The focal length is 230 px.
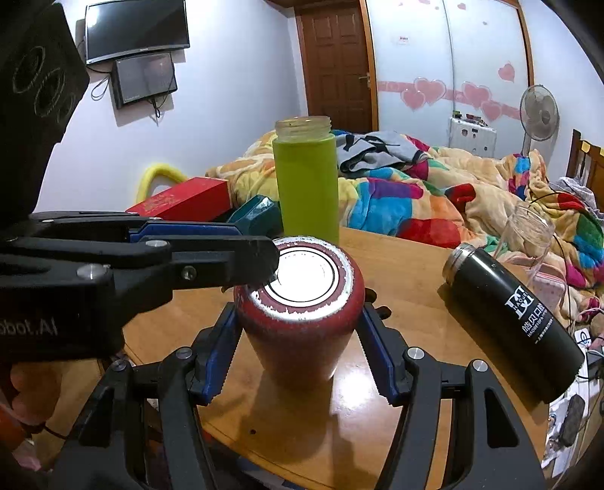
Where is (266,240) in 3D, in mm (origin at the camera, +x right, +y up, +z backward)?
(-12, 4, -93)

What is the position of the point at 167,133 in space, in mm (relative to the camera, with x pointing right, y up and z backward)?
(-798, 721, -1147)

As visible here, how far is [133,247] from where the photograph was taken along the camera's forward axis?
49mm

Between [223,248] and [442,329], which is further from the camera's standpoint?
[442,329]

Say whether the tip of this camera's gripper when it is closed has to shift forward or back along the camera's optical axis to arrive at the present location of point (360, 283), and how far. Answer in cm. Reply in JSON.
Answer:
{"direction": "back", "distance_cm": 2.8}

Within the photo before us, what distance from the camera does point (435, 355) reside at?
0.583ft

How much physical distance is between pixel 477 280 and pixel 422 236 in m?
0.305

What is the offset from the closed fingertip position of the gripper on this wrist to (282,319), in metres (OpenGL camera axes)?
(-0.007, 0.010, 0.042)

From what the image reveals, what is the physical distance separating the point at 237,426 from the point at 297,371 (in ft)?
0.324

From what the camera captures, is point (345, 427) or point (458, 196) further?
point (458, 196)

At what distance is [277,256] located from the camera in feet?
0.320

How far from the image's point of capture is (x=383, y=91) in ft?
5.307

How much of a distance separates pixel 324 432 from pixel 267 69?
2583 millimetres

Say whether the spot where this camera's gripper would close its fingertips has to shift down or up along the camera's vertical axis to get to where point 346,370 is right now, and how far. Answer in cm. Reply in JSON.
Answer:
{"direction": "down", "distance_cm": 7.0}

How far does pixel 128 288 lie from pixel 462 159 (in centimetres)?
113.9

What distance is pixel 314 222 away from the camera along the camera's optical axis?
0.765 feet

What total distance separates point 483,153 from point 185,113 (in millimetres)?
2083

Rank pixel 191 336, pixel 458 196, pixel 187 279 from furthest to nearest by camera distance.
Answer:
pixel 458 196 > pixel 191 336 > pixel 187 279

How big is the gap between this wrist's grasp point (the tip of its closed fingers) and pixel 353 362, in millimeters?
101

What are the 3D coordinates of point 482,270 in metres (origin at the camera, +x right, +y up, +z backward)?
(0.187, -0.021, -0.180)

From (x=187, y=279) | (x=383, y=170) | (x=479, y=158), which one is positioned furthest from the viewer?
(x=479, y=158)

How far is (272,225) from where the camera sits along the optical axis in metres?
0.310

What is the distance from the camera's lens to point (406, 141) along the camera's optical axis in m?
0.779

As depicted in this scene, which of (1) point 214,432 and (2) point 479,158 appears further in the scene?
(2) point 479,158

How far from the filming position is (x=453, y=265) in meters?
0.212

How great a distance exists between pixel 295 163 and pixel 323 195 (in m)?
0.042

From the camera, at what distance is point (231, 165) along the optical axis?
0.687 metres
